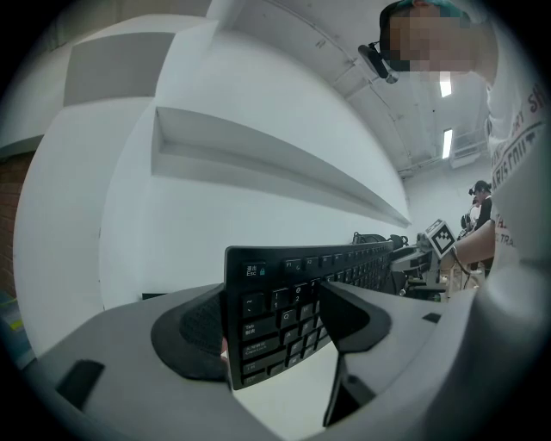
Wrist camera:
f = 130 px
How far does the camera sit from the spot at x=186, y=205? 14.7 in
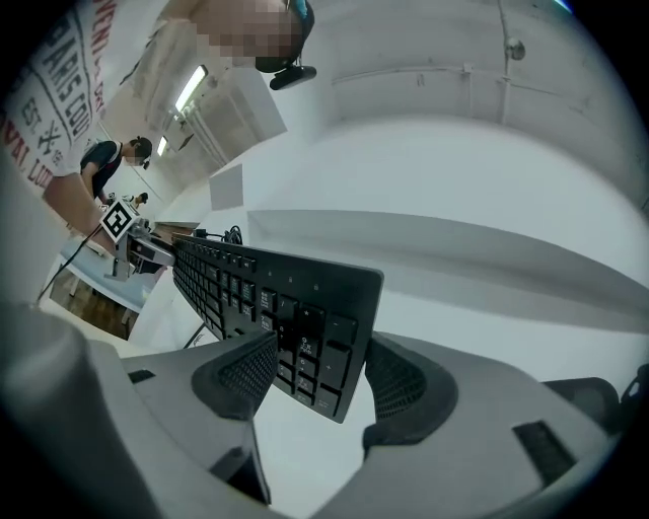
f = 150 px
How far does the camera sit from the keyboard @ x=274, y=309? 3.8 in
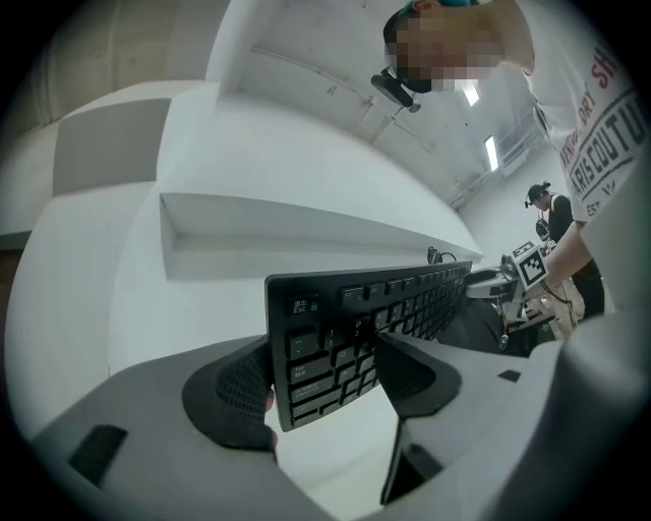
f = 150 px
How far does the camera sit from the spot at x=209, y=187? 11.2 in
